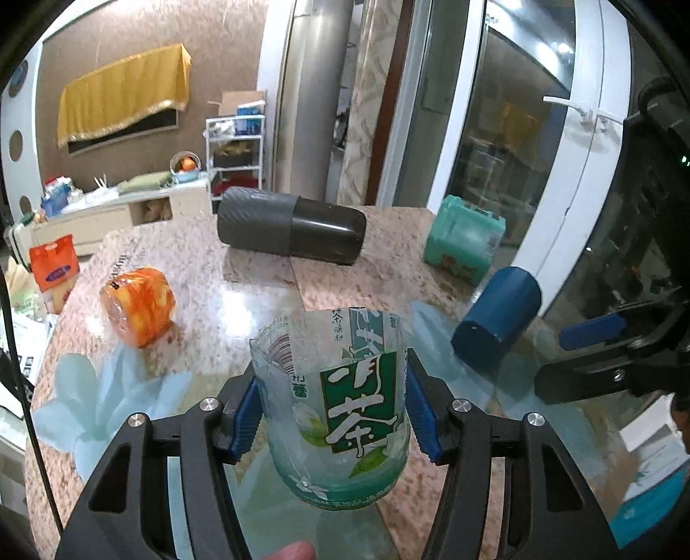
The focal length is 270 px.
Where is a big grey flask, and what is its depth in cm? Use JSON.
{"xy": [291, 228], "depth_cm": 29.0}
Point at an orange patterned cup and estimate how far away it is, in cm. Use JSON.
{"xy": [138, 304], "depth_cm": 17.1}
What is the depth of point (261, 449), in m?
0.156
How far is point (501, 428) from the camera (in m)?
0.066
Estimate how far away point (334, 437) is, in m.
0.075
